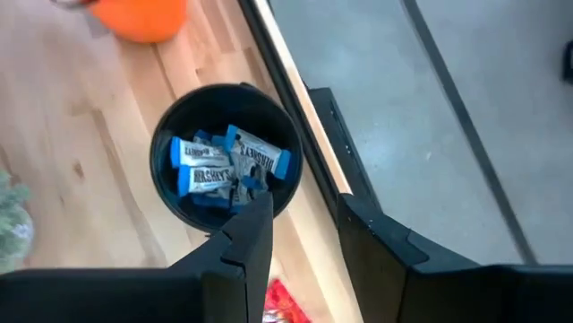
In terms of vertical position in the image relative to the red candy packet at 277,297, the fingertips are further up.
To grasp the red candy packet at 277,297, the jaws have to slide left.
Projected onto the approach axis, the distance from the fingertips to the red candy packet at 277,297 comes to 0.188 metres.
